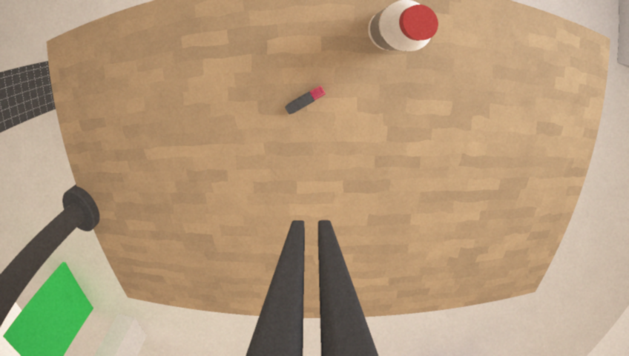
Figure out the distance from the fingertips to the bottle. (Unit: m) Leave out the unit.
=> 0.18
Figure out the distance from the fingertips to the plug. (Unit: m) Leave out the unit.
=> 0.24
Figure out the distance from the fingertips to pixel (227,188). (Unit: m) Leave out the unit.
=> 0.31
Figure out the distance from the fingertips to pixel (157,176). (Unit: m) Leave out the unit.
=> 0.37
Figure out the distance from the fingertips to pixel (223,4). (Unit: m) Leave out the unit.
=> 0.31
